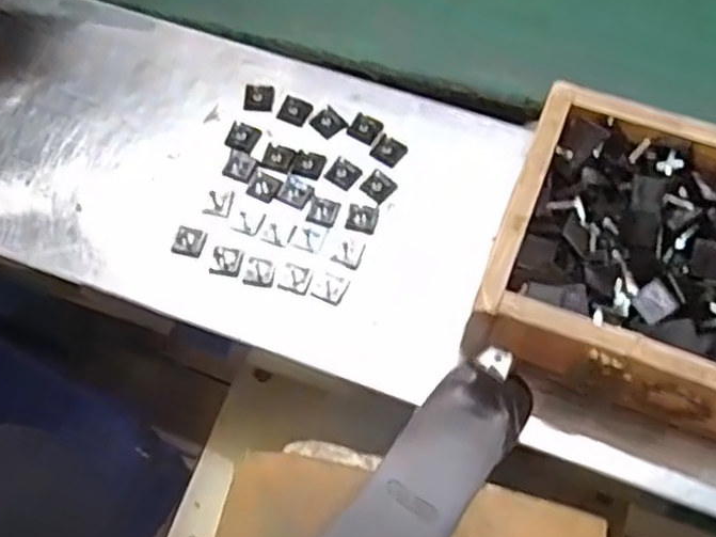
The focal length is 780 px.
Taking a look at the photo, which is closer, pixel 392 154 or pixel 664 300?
pixel 664 300

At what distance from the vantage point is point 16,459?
464 millimetres

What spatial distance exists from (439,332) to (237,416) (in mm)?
173

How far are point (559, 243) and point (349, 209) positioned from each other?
0.414 ft

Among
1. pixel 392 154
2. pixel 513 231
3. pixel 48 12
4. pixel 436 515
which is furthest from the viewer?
pixel 48 12

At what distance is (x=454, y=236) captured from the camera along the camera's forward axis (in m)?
0.474

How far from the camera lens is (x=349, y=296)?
1.496 feet

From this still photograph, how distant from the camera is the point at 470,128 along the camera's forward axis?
509mm

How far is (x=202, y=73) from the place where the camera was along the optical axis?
0.521m

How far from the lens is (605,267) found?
42.7cm

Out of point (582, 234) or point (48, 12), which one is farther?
point (48, 12)

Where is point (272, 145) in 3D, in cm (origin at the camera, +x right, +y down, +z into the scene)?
(-5.4, -7.8, 49.2)

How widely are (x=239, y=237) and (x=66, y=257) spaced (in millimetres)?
106

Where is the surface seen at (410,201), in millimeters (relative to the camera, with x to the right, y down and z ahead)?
(32, -42, 482)

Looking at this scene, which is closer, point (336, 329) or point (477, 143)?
point (336, 329)

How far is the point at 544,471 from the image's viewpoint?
0.437 meters

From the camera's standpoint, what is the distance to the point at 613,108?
441 millimetres

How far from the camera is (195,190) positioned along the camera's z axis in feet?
1.575

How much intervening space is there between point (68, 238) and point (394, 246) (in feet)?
0.656

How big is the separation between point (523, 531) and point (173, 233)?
0.852 ft

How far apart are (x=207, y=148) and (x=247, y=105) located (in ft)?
0.133

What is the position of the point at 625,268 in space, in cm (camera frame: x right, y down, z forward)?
(14.7, 0.0, 43.0)

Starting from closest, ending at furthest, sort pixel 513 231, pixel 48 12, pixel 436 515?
pixel 436 515 → pixel 513 231 → pixel 48 12
